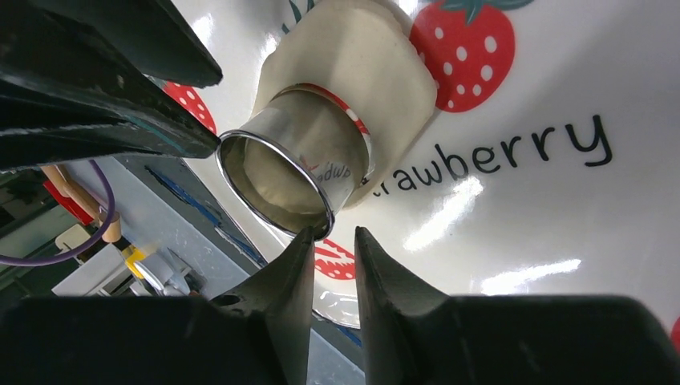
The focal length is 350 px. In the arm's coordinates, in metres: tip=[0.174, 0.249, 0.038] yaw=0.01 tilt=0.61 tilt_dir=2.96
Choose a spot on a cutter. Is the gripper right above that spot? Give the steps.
Cutter: at (317, 156)
Where the gripper would land: (365, 200)
Error right in the image: about -0.012 m
Error up in the image: about 0.033 m
Image right, in the arm's axes = (cos(yaw), sin(yaw)) = (cos(0.01), sin(0.01)) = (1.000, 0.010)
Image up, in the arm's axes = (-sin(yaw), cos(yaw)) = (-0.010, 1.000)
Move = error right * image right + error up * image up = -0.012 * (1.000, 0.010) + 0.033 * (-0.010, 1.000) = (-0.012, 0.033) m
Goal = tip + move = (0.174, 0.249) + (-0.012, 0.033) = (0.162, 0.282) m
Distance to move = sqrt((-0.012)^2 + 0.033^2) = 0.035 m
Lined up (within 0.02 m)? 0.035 >= 0.02, so no
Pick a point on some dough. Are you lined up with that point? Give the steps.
Dough: at (377, 72)
Where the gripper would land: (365, 200)
Error right in the image: about 0.002 m
Error up in the image: about 0.063 m
Image right, in the arm's axes = (cos(yaw), sin(yaw)) = (cos(0.01), sin(0.01)) = (1.000, 0.010)
Image up, in the arm's axes = (-sin(yaw), cos(yaw)) = (-0.010, 1.000)
Move = error right * image right + error up * image up = 0.002 * (1.000, 0.010) + 0.063 * (-0.010, 1.000) = (0.001, 0.063) m
Goal = tip + move = (0.174, 0.249) + (0.001, 0.063) = (0.175, 0.312) m
Distance to move = sqrt(0.001^2 + 0.063^2) = 0.063 m
Lined up (within 0.02 m)? 0.063 >= 0.02, so no
